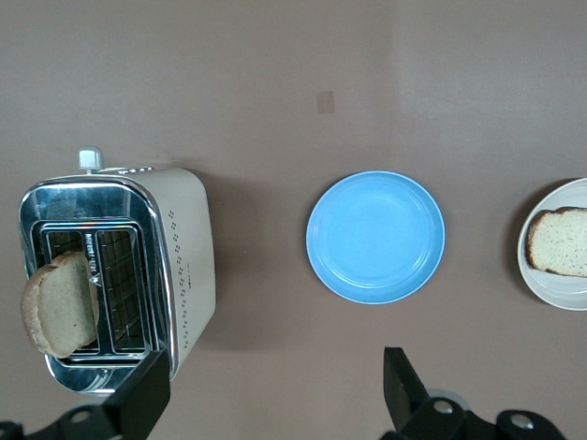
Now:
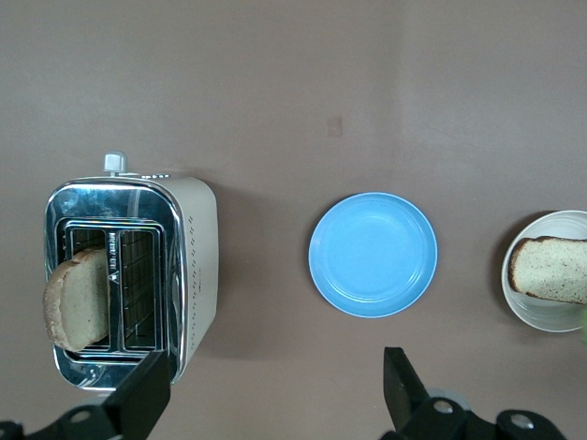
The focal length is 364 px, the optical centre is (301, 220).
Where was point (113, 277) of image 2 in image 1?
[95, 280]
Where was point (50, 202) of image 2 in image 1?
[22, 206]
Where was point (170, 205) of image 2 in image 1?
[145, 201]
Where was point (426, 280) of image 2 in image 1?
[434, 261]
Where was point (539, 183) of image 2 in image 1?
[558, 149]
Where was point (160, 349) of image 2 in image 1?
[153, 350]
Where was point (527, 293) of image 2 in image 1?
[547, 270]
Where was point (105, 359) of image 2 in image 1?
[96, 362]
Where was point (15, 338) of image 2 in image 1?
[23, 339]
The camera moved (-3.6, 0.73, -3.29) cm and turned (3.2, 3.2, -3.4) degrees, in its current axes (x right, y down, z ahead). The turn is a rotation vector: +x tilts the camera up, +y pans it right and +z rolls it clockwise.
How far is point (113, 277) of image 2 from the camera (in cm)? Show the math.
Same point in image 1: (95, 280)
Lens distortion: small
Without the rotation = (95, 280) rotated by (-3.2, -3.2, 3.4) degrees = (61, 290)
Parallax in x = 61 − 113 = -52 px
Pixels from centre = 61 − 301 = -240 px
Depth = (focal length × move right − pixels from centre × move ahead) / parallax = (364 × (-3.6) − (-240) × (-3.29)) / (-52) = (-1310.4 − 789.6) / (-52) = -2100 / (-52) = 40.4 cm
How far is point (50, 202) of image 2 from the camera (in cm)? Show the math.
Same point in image 1: (22, 206)
Lens distortion: small
Without the rotation = (22, 206) rotated by (-3.2, -3.2, 3.4) degrees = (-10, 208)
Parallax in x = -10 − 50 = -60 px
Pixels from centre = -10 − 301 = -311 px
Depth = (focal length × move right − pixels from centre × move ahead) / parallax = (364 × (-3.6) − (-311) × (-3.29)) / (-60) = (-1310.4 − 1023.19) / (-60) = -2333.59 / (-60) = 38.9 cm
